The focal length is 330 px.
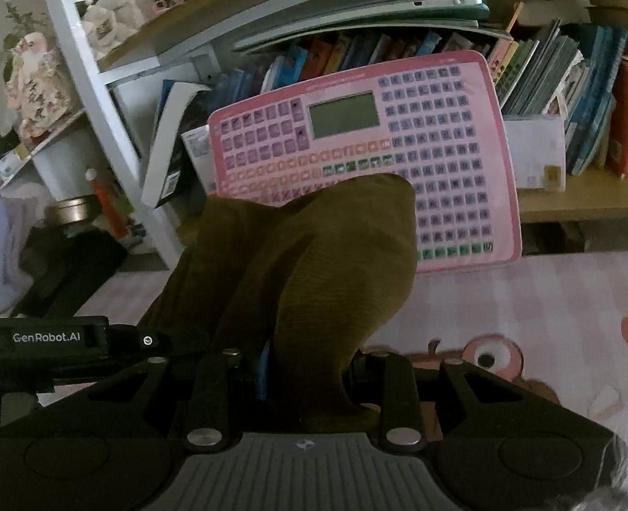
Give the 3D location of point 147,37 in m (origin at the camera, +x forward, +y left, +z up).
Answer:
(0.300, 0.192, 0.256)

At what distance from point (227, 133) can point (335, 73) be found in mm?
137

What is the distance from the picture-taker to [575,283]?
9.47 inches

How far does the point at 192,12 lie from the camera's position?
0.27 m

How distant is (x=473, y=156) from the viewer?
0.28m

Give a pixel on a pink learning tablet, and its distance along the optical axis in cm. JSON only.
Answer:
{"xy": [405, 160], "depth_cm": 30.3}

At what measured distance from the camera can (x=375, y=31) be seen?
296 millimetres

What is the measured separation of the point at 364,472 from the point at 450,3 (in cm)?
31.6

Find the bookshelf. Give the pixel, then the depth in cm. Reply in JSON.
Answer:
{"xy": [586, 201], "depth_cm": 26.7}

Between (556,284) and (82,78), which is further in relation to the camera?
(82,78)

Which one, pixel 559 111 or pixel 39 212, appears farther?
pixel 39 212

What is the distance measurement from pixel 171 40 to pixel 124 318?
15.43 inches

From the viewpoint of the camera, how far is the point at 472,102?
0.27 m

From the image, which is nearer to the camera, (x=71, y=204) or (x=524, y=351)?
(x=524, y=351)

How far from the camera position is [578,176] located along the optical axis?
0.30 m

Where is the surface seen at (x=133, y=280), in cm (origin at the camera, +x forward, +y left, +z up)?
(50.7, 30.2, -4.2)

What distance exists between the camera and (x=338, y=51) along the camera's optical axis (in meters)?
0.32

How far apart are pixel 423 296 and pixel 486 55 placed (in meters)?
0.26

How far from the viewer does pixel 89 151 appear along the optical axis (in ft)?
2.30
